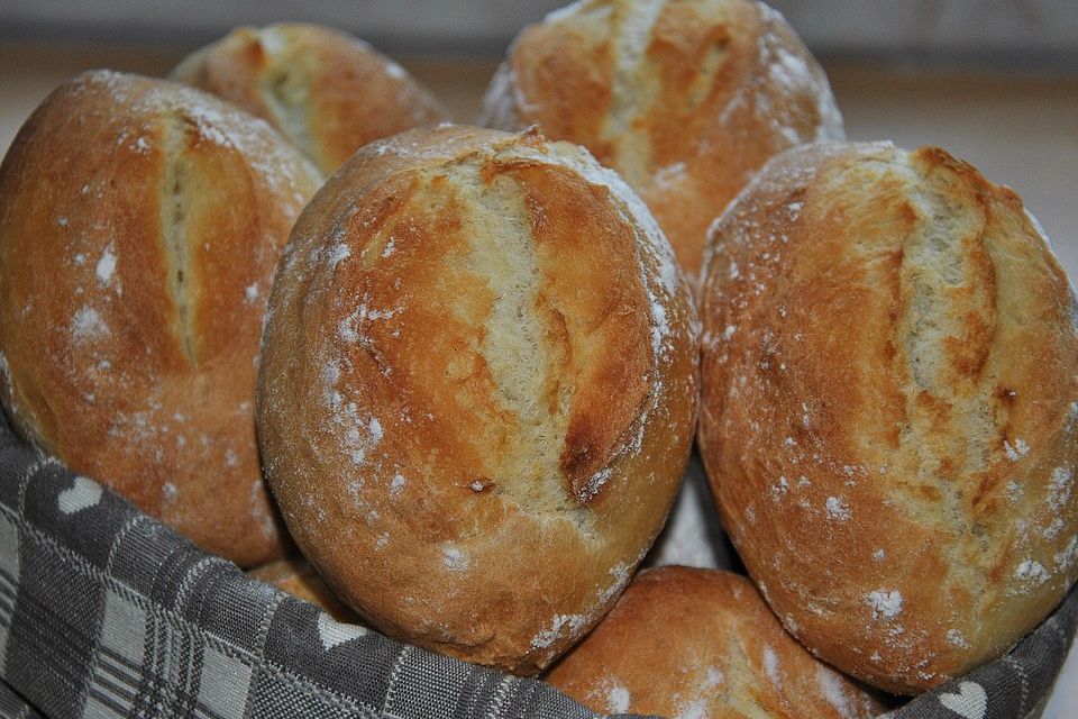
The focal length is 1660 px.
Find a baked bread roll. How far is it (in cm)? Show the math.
Position in the image: (477, 388)
Endpoints: (464, 127), (486, 662)
Span in pixels = √((486 - 464)² + (662 - 127)²) = 535 px
Actual span ≈ 10.0 cm
Depth = focal length × actual span / span in pixels = 1660 × 10.0 / 535 = 31.0 cm
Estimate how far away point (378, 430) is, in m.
0.303
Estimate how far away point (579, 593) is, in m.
0.314
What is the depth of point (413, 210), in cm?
31.5
